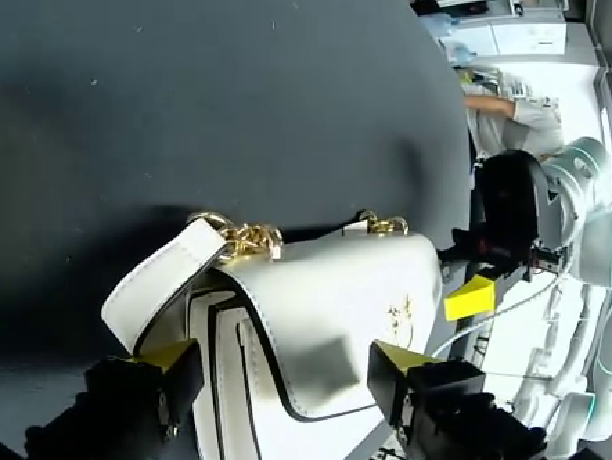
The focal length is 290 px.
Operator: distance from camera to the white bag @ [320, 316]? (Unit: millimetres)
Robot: 106 mm, roughly.
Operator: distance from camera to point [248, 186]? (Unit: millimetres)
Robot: 151 mm, roughly.
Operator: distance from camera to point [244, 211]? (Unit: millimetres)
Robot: 150 mm, roughly.
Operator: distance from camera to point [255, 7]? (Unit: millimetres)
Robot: 141 mm, roughly.
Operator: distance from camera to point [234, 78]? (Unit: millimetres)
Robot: 137 mm, roughly.
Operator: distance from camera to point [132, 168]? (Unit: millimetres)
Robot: 104 mm, roughly.
